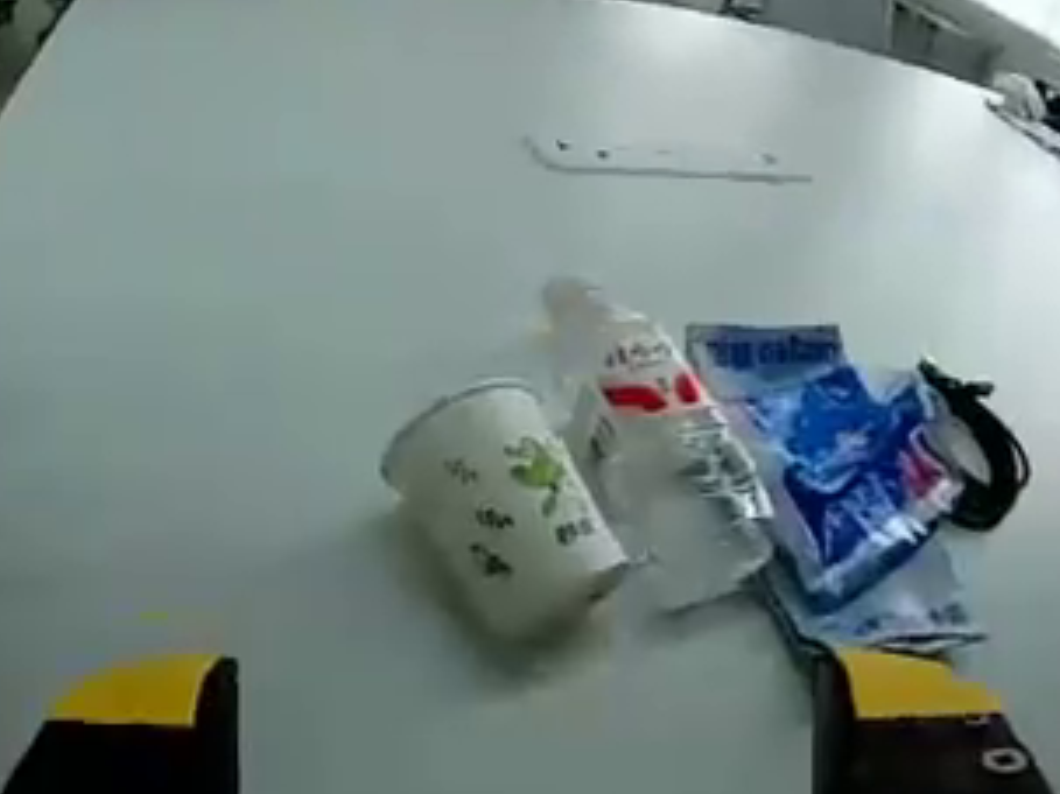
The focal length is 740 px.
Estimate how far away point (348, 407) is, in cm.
33.8
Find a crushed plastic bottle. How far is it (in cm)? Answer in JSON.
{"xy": [669, 466], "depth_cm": 29.3}
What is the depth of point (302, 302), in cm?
38.7
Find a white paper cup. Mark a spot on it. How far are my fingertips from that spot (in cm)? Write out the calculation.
Where the fingertips would meet: at (513, 624), depth: about 12.4 cm
White paper cup: at (498, 501), depth: about 25.0 cm
Ahead = object depth - fingertip depth = 25.0 - 12.4 = 12.6 cm
Right of the fingertips: about -0.7 cm
Down from the fingertips: about 0.5 cm
Distance = sqrt(ahead^2 + right^2 + down^2) = sqrt(12.6^2 + (-0.7)^2 + 0.5^2) = 12.6 cm
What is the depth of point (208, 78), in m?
0.585
